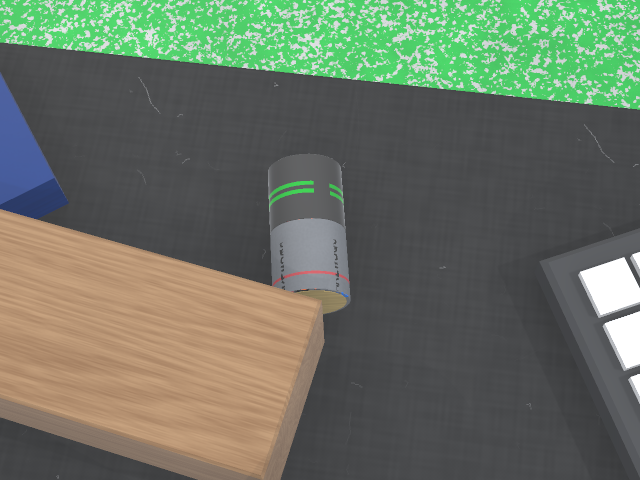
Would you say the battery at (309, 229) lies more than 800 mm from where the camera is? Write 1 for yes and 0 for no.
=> 0
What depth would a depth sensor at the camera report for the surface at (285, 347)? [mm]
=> 294 mm
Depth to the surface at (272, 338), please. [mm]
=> 295 mm
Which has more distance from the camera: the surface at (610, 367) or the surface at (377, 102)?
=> The surface at (377, 102)
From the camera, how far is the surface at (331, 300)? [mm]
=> 329 mm
